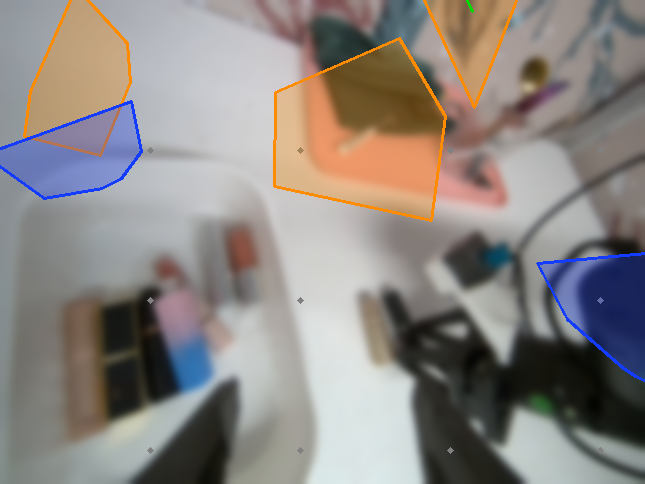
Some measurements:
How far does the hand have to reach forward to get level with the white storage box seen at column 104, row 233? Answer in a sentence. In the pointing direction, the distance still to close between the jaws and the white storage box seen at column 104, row 233 is 0.146 meters.
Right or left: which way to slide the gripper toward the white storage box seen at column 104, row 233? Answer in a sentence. To center on the white storage box seen at column 104, row 233, the arm must translate left.
